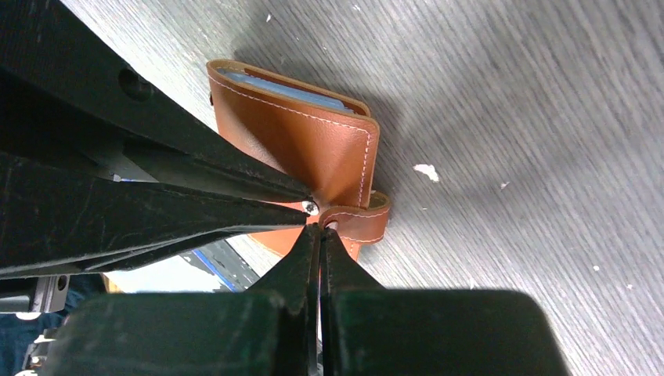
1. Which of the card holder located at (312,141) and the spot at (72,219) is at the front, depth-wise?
the spot at (72,219)
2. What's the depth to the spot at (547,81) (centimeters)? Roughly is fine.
~9 cm
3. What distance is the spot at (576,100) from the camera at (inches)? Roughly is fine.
~4 in
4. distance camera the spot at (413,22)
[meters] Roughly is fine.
~0.10 m
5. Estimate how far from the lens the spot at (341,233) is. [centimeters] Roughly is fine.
~14 cm
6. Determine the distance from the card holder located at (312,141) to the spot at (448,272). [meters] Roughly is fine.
~0.09 m
